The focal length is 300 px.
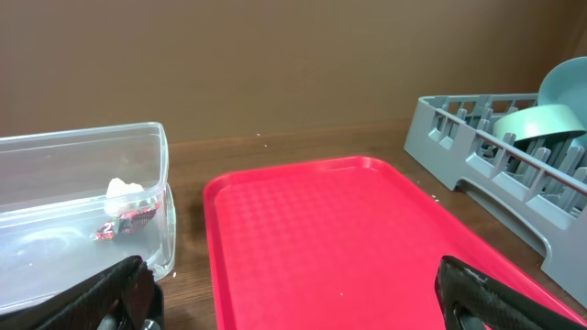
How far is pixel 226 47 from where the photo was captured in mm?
527

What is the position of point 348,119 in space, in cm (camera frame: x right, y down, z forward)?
(12.5, -10.6, 68.0)

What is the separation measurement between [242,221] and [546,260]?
1.120ft

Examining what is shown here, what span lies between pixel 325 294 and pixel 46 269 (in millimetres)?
284

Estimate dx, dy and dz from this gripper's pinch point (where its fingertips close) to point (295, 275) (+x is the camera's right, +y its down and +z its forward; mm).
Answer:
(3, 79, 210)

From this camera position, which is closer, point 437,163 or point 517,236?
point 517,236

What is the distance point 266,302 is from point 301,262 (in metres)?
0.060

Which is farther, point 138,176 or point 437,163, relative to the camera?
point 437,163

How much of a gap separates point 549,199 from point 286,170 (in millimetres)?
330

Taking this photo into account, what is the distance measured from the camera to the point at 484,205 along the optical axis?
41.2cm

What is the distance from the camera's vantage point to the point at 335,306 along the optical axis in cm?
27.7

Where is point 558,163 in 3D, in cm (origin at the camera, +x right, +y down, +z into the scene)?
(41.7, -0.4, 46.4)

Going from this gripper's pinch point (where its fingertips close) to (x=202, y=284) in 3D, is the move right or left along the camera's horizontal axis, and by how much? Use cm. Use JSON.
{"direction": "left", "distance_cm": 9.0}

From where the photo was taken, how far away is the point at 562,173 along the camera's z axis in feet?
1.004

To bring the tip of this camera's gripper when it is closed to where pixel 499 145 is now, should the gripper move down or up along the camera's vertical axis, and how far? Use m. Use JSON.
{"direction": "up", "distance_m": 0.060}

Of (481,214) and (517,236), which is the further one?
(481,214)

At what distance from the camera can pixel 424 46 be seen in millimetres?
651

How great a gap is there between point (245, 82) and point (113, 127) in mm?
262

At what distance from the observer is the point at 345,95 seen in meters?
0.648

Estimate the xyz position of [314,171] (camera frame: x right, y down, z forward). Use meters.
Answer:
(0.033, 0.009, 0.486)

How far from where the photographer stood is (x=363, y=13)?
57.6 cm

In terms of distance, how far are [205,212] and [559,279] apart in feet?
1.298

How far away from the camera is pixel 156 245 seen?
0.311 m

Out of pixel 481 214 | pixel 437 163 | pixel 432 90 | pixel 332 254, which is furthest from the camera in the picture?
pixel 432 90

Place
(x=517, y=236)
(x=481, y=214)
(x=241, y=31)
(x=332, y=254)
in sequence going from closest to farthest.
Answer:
(x=332, y=254) → (x=517, y=236) → (x=481, y=214) → (x=241, y=31)

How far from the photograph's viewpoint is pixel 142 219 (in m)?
0.275

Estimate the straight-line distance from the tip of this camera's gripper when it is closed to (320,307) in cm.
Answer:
20.7
